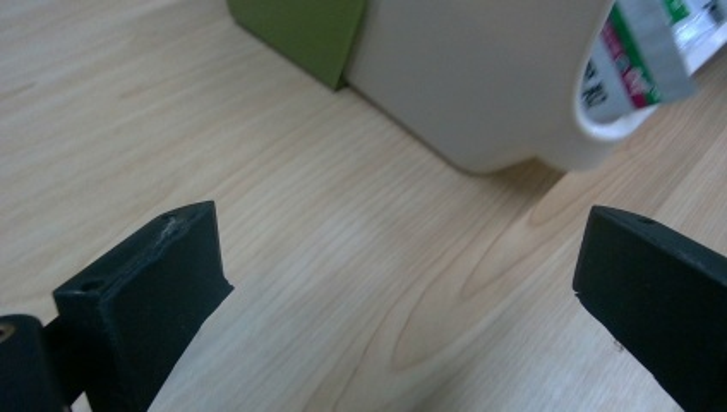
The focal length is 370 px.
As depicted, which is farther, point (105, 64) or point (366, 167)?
point (105, 64)

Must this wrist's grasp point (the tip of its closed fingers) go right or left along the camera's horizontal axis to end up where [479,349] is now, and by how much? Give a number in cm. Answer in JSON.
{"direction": "right", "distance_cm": 3.4}

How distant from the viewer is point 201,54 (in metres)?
0.253

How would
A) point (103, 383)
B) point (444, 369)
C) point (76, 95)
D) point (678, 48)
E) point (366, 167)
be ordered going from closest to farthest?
1. point (103, 383)
2. point (678, 48)
3. point (444, 369)
4. point (366, 167)
5. point (76, 95)

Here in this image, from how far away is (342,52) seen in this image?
0.633ft

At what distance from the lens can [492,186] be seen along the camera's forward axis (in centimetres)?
18.3

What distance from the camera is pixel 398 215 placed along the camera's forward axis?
0.174 metres

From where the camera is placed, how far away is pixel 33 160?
19.9cm

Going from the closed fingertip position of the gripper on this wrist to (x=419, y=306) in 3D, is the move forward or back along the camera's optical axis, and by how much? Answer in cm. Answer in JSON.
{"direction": "forward", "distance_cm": 3.5}

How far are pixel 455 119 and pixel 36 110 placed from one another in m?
0.244

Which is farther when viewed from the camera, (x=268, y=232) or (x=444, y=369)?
(x=268, y=232)

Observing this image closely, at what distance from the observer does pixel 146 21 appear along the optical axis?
0.279m

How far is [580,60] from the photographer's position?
10.9cm

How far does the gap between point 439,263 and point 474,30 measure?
3.62 inches

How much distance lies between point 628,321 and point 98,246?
7.73 inches

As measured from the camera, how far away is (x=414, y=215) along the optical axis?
0.174 meters

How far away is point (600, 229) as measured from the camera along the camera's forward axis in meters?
0.075

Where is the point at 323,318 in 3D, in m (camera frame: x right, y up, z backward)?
(-0.016, -0.044, -0.147)

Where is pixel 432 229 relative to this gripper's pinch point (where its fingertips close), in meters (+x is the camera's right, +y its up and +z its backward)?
(0.022, -0.003, -0.056)

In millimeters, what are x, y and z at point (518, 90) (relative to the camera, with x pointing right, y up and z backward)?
(55, 42, -133)

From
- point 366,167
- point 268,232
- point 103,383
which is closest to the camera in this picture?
point 103,383

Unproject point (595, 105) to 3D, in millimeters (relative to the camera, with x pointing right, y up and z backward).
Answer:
(80, 35, -127)

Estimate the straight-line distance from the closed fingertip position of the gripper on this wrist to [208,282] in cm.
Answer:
5.5

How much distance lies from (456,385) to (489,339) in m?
0.022

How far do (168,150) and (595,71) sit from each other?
200 mm

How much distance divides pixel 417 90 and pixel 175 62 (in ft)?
0.565

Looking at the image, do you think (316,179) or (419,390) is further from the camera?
(316,179)
